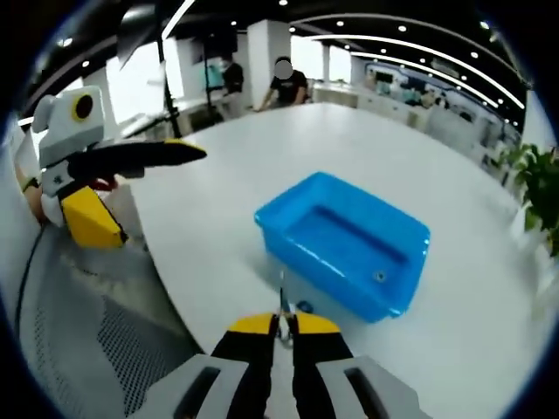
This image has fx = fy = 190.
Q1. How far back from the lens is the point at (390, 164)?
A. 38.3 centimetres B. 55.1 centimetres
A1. A

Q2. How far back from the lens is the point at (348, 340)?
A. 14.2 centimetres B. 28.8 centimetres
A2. A

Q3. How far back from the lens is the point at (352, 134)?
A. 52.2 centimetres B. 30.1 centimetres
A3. A

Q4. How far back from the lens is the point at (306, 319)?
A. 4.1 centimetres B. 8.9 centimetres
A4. B

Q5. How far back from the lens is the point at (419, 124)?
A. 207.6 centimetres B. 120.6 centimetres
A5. A

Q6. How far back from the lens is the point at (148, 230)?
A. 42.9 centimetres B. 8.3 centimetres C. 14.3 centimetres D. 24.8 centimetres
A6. D

